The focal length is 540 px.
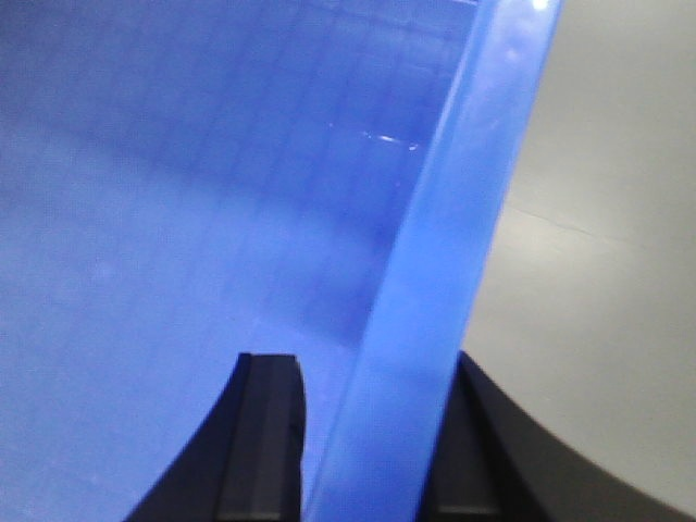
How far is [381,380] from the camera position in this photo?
0.098 m

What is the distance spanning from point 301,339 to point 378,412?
15.4 centimetres

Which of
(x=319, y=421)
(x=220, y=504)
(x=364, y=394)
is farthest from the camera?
(x=319, y=421)

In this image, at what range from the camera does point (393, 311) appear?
0.110 m

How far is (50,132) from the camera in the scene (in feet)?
0.928

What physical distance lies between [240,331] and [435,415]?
0.561 ft

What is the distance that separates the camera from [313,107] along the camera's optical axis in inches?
10.71

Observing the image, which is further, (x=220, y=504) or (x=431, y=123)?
(x=431, y=123)

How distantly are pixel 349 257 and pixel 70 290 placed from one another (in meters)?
0.134

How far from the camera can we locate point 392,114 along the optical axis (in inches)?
10.52

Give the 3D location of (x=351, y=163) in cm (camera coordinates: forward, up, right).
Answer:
(26.2, 3.9, 0.2)

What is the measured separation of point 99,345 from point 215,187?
9.1 cm

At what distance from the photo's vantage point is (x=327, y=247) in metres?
0.251

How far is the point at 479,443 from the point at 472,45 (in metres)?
0.094

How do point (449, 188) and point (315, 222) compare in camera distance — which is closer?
point (449, 188)

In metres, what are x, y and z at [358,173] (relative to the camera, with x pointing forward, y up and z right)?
(0.260, 0.034, 0.005)

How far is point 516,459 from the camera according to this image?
0.072m

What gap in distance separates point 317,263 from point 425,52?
0.398ft

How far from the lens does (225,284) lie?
250 millimetres

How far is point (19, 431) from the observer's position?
0.241m

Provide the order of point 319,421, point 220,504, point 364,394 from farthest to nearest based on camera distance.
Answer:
point 319,421, point 364,394, point 220,504

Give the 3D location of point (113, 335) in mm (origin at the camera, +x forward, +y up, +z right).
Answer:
(249, -43, -108)

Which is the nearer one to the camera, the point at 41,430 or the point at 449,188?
the point at 449,188
